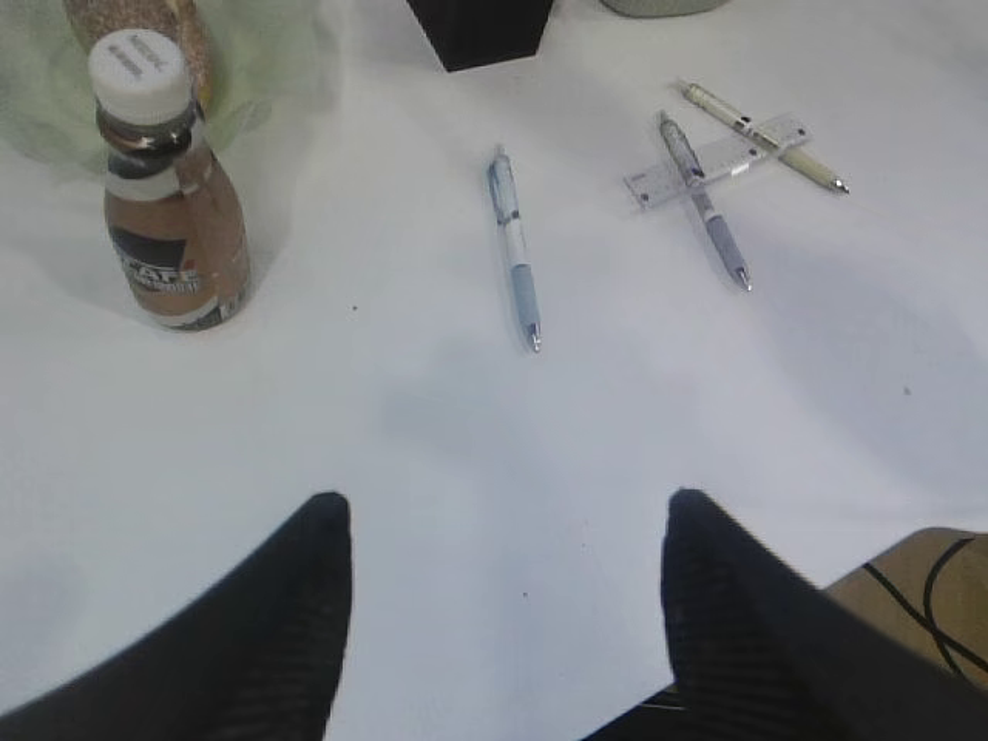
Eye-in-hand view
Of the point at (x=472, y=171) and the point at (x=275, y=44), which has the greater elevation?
point at (x=275, y=44)

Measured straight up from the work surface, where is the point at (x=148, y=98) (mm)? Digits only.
158

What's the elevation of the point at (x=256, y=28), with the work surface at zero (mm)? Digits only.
20

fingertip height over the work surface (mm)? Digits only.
262

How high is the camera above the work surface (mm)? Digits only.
381

